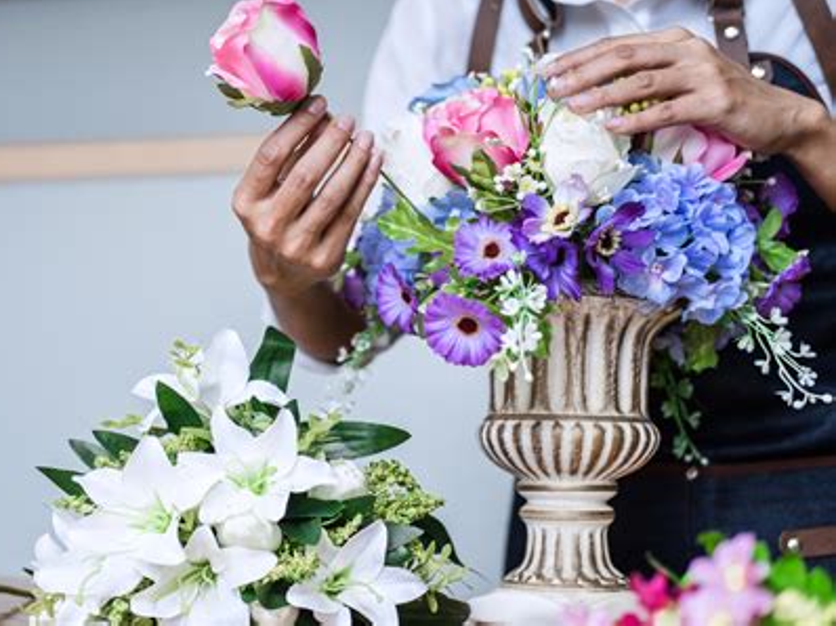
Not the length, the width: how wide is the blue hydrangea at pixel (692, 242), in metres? That'd be about 0.115 m.
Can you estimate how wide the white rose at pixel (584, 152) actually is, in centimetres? 7.3 cm, roughly.
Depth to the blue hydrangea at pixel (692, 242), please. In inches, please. 69.3 in.
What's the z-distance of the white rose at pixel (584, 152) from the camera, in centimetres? That's 173.5 cm.
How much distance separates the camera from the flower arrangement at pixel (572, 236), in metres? 1.759 m, roughly.
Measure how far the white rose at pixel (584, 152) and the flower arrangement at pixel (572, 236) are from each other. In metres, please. Best guess: 0.063 m.
